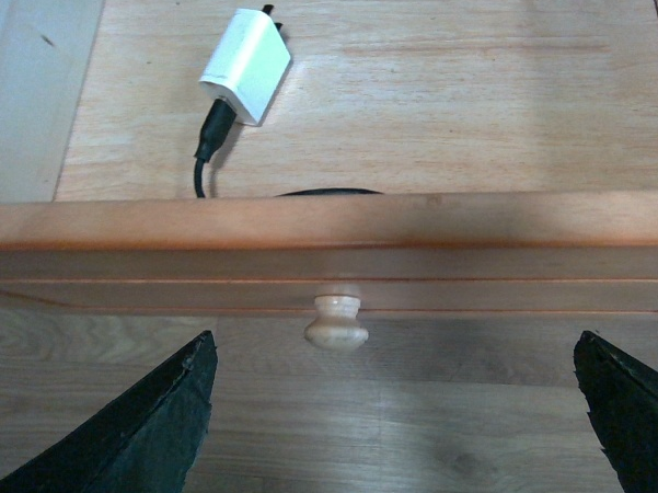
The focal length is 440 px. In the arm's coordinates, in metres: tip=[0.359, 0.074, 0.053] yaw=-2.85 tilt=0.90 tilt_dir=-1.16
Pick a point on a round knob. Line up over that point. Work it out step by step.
Round knob: pixel (336, 321)
Spot straight below the gripper: (409, 396)
Error right in the picture ≈ -0.021 m
Error up in the picture ≈ 0.016 m
Picture right, in the arm's axes = (cos(yaw), sin(yaw)) = (cos(-2.85), sin(-2.85)) = (-0.958, -0.287)
Picture up, in the arm's axes = (-sin(yaw), cos(yaw)) = (0.287, -0.958)
Move = error right × picture right + error up × picture up = -0.021 × (-0.958, -0.287) + 0.016 × (0.287, -0.958) = (0.025, -0.009) m
Target = tip + move = (0.359, 0.074) + (0.025, -0.009) = (0.384, 0.065) m
Distance to move = √(0.025² + (-0.009)²) = 0.027 m
Lined up before moving (within 0.02 m)? 0.027 ≥ 0.02, so no
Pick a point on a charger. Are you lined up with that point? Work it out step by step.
Charger: pixel (246, 65)
Spot straight below the gripper: (409, 396)
Error right in the picture ≈ -0.070 m
Error up in the picture ≈ 0.143 m
Picture right, in the arm's axes = (cos(yaw), sin(yaw)) = (cos(-2.85), sin(-2.85)) = (-0.958, -0.287)
Picture up, in the arm's axes = (-sin(yaw), cos(yaw)) = (0.287, -0.958)
Move = error right × picture right + error up × picture up = -0.070 × (-0.958, -0.287) + 0.143 × (0.287, -0.958) = (0.108, -0.117) m
Target = tip + move = (0.359, 0.074) + (0.108, -0.117) = (0.467, -0.043) m
Distance to move = √(0.108² + (-0.117)²) = 0.159 m
Lined up (within 0.02 m)? 0.159 ≥ 0.02, so no
